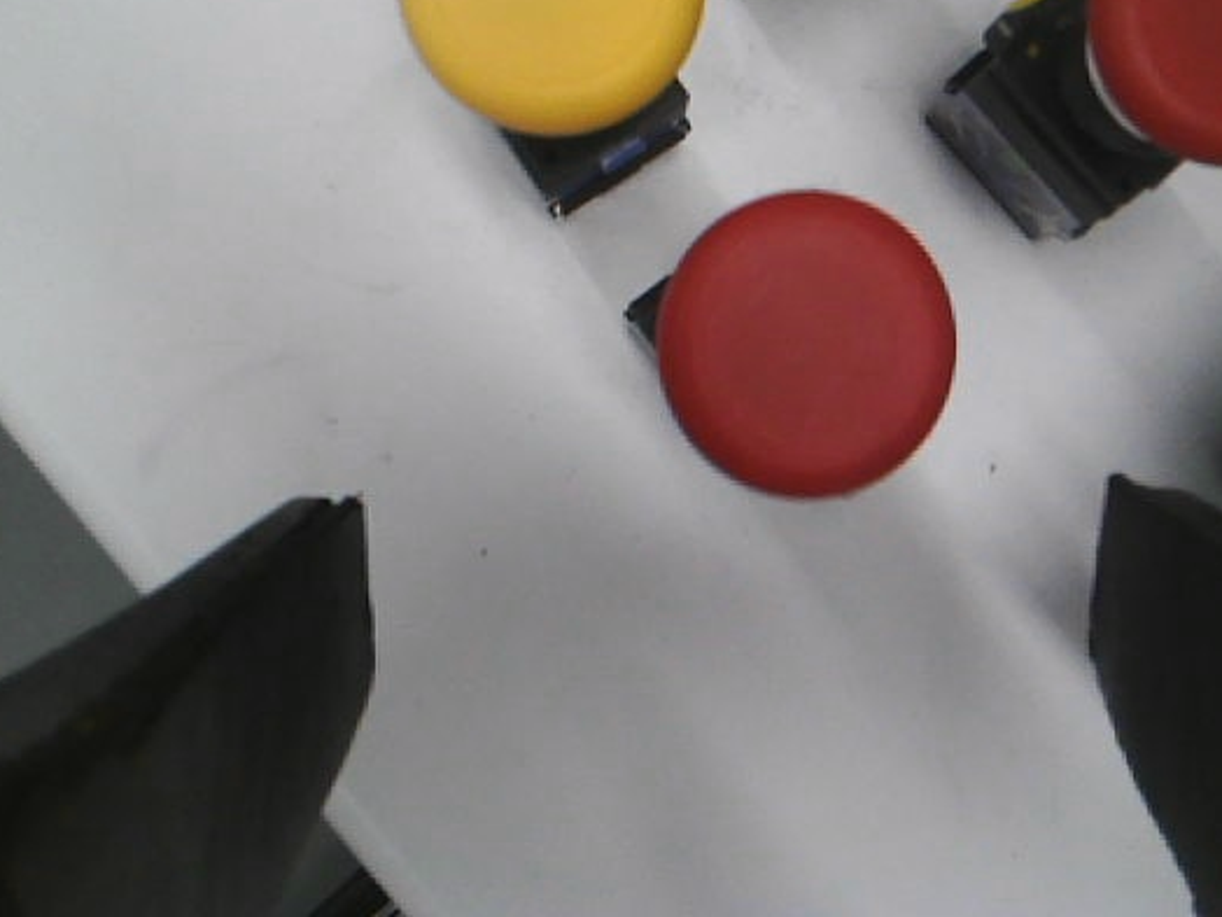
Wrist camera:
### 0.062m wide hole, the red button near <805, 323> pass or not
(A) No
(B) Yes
B

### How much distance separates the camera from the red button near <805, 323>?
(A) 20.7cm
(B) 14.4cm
B

